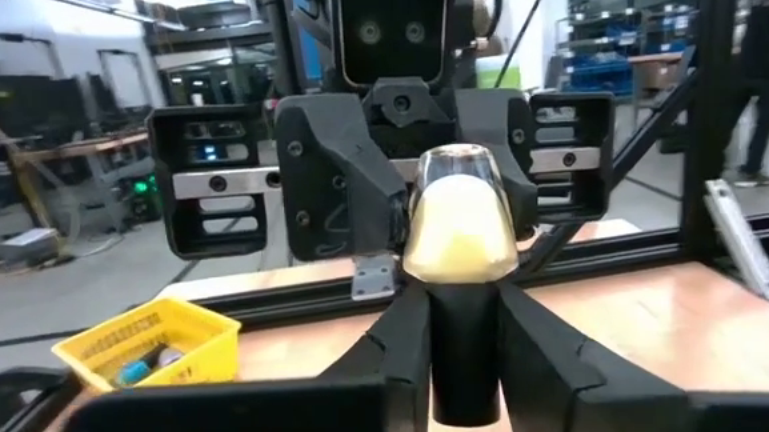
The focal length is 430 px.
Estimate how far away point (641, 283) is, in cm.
51.1
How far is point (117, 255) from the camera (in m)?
3.341
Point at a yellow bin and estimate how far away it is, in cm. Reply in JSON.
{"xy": [168, 320], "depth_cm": 48.7}
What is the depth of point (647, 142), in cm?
49.9
